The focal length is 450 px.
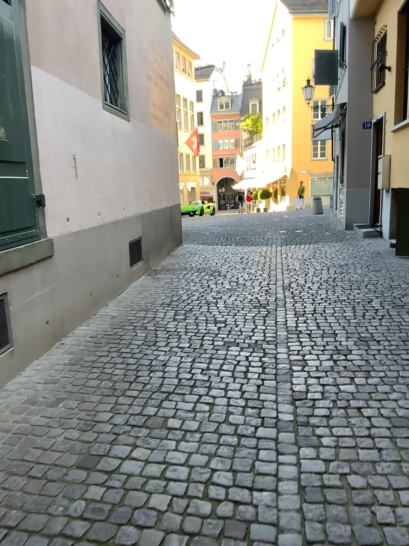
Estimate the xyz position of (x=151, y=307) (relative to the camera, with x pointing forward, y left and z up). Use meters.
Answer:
(4.75, 0.55, -0.42)

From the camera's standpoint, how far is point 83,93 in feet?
14.7

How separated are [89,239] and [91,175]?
676 millimetres

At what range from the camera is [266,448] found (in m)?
2.24

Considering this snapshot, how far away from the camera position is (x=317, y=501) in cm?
186

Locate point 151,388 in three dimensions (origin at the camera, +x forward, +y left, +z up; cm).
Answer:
(291, 33, -77)

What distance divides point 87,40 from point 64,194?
1.82 meters

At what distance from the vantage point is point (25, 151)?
312 cm

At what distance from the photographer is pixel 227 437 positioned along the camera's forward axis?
7.67 ft

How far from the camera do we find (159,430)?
2398 millimetres

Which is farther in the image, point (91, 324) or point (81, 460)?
point (91, 324)

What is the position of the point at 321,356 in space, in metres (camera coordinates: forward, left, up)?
(3.38, -0.88, -0.66)

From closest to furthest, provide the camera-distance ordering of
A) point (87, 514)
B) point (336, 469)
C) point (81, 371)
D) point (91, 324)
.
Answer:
1. point (87, 514)
2. point (336, 469)
3. point (81, 371)
4. point (91, 324)

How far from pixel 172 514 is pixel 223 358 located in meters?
1.67

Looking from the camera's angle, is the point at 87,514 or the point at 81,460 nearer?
the point at 87,514

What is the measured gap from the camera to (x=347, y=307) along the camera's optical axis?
181 inches

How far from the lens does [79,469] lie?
2078 millimetres

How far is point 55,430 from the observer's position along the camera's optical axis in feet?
7.86

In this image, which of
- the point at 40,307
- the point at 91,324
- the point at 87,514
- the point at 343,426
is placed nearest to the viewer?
the point at 87,514

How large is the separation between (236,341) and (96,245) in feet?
6.30

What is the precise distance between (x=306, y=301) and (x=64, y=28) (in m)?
3.54

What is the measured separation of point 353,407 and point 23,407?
6.26 feet
